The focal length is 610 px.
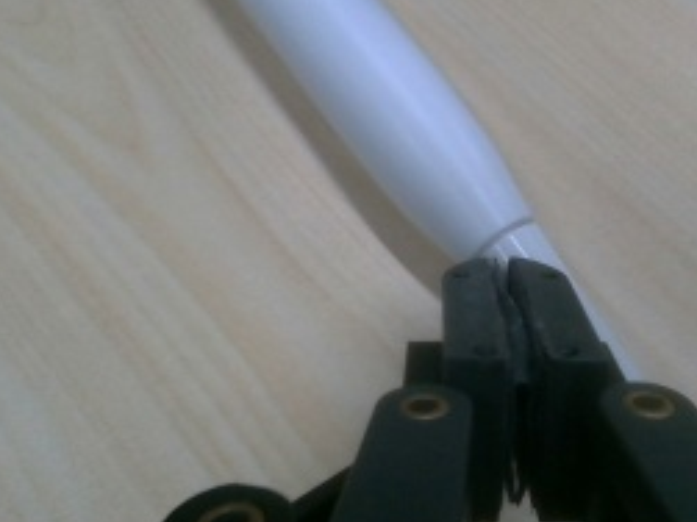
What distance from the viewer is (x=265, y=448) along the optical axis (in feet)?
0.38

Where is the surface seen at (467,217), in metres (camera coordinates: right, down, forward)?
(0.021, -0.007, 0.102)

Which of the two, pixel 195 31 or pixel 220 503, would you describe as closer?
pixel 220 503

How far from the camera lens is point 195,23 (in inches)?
6.15

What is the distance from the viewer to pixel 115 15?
0.522 ft

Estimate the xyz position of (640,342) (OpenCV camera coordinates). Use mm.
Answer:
(59, 17, 116)

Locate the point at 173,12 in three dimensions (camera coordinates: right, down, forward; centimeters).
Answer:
(-4.2, -6.2, 15.8)

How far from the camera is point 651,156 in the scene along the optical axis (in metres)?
0.13

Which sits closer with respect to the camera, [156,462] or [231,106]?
[156,462]

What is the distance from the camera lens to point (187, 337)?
0.13m

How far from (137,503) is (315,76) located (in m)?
0.09

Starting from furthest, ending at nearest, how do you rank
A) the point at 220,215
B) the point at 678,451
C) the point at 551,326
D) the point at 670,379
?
the point at 220,215, the point at 670,379, the point at 551,326, the point at 678,451

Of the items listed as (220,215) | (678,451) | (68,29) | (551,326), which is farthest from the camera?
(68,29)

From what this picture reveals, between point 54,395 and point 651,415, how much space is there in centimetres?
10.8

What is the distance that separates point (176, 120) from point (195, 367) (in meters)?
0.06

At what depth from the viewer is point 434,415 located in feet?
0.22

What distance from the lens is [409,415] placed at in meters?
0.07

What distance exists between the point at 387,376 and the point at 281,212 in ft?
0.14

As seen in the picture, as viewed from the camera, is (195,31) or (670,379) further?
(195,31)

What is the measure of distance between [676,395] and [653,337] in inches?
2.19

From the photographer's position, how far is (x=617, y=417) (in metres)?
0.06

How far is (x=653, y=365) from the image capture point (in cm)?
11.4
